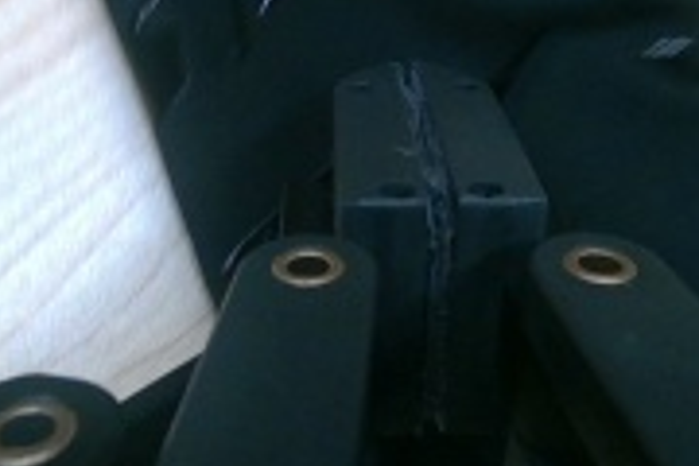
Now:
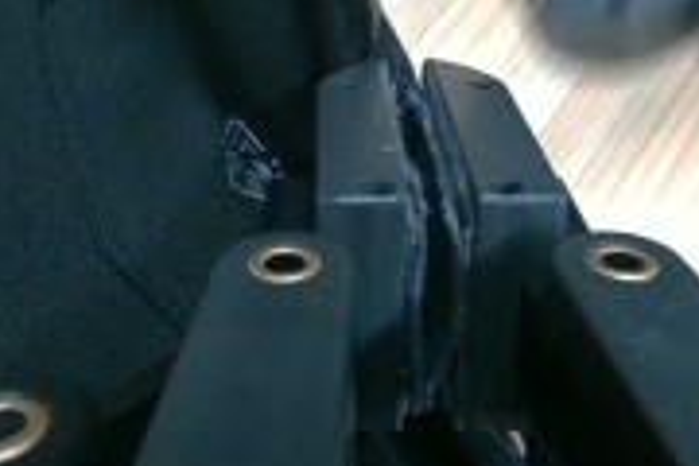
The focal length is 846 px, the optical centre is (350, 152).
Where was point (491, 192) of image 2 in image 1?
moved
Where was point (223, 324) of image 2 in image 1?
on the gripper
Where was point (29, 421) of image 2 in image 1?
on the gripper
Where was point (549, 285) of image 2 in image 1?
on the gripper
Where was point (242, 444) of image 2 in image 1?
on the gripper
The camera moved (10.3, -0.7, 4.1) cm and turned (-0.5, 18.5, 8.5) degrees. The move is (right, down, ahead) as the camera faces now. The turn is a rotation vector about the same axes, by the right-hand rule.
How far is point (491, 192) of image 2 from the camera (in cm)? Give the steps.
Match in image 1: it moved, so can't triangulate
Depth ≈ 8.3 cm
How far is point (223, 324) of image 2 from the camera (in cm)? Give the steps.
Match in image 1: it moves with the camera, so can't triangulate
Depth ≈ 6.9 cm
